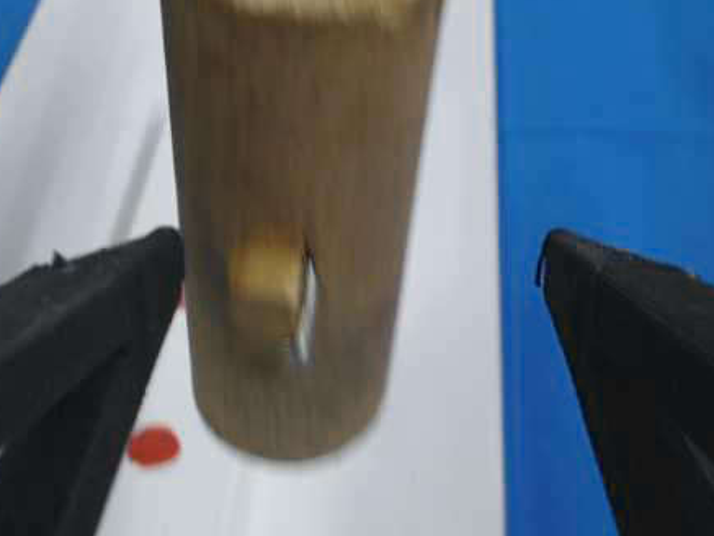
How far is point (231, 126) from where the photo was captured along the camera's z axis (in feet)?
0.491

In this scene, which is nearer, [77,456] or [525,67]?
[77,456]

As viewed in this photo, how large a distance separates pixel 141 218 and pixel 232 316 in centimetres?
23.8

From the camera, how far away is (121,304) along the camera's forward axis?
0.140 m

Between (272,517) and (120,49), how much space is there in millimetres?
255

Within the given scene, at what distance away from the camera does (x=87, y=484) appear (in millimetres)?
133

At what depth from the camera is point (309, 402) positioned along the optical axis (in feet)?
0.640

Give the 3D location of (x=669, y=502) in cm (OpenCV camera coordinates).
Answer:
(3.8, 2.9, 12.8)

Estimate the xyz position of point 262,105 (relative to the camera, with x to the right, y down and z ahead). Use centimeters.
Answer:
(-1.3, -2.3, 14.4)

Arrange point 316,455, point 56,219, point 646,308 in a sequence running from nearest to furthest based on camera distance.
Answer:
point 646,308 → point 316,455 → point 56,219

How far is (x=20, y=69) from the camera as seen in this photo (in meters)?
0.485

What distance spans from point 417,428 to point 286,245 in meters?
0.210

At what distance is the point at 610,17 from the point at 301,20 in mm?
412

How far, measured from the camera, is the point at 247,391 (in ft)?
0.636

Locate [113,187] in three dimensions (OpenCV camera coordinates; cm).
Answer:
(-10.3, -3.4, 43.7)

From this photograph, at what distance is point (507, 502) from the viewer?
0.348m

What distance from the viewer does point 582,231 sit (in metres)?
0.423

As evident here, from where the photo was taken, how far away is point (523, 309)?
39.8cm

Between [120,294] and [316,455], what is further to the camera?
[316,455]

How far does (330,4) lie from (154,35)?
38.7cm

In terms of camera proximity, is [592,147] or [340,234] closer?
[340,234]

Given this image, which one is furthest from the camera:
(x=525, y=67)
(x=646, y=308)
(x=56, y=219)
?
(x=525, y=67)

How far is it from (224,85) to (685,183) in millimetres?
335
